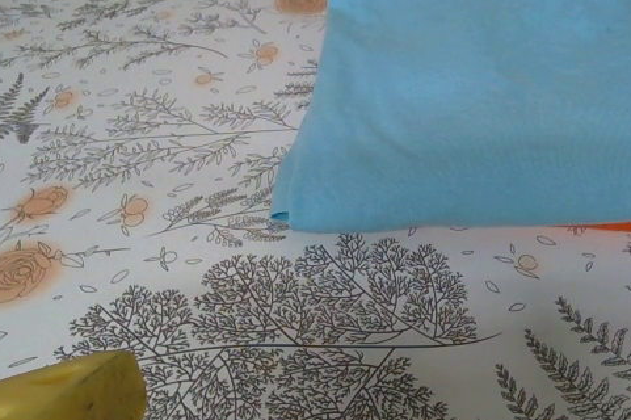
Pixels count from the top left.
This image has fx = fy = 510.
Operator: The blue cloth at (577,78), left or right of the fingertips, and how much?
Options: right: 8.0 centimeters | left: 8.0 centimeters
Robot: right: 8.0 centimeters
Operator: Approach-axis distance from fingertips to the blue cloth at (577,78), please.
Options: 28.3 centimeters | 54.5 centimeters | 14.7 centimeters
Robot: 14.7 centimeters
